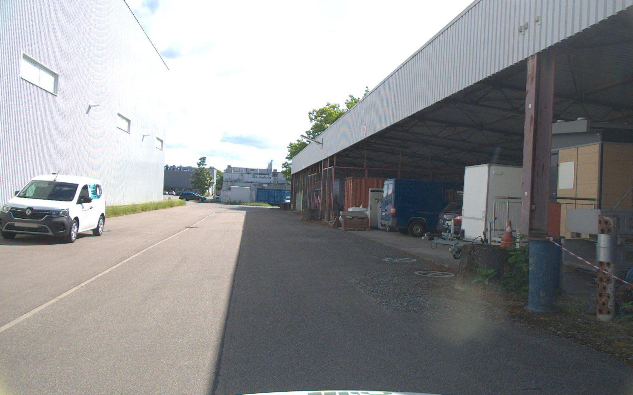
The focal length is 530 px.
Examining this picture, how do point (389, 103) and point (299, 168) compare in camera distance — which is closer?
point (389, 103)

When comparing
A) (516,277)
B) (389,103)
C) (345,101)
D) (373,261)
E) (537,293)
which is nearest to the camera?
(537,293)

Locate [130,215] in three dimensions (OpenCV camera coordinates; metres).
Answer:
(-11.37, 1.18, 31.58)

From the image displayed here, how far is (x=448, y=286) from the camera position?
9138mm

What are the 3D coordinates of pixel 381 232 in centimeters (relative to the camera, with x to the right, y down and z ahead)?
(268, 164, 2384)

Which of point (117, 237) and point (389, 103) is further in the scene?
point (389, 103)

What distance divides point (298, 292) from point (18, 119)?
60.8 feet

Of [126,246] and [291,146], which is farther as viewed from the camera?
[291,146]

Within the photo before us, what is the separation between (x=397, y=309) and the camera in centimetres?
741

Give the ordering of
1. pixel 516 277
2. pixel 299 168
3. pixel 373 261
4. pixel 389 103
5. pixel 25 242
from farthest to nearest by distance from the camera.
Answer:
1. pixel 299 168
2. pixel 389 103
3. pixel 25 242
4. pixel 373 261
5. pixel 516 277

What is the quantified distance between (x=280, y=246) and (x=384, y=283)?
7.31 m

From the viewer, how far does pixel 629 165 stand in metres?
10.4

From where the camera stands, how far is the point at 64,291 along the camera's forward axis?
8417 millimetres

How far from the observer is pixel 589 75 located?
612 inches

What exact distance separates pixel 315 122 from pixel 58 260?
2401 inches

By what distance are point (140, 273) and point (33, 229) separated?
17.7 ft

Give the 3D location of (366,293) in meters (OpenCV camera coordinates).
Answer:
(0.72, 1.54, 8.68)

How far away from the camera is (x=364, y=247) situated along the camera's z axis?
1664cm

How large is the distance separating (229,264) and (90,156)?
23856mm

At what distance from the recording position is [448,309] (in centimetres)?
742

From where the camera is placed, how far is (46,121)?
25.0 meters

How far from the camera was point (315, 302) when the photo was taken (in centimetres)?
773

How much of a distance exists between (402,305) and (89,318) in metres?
4.21
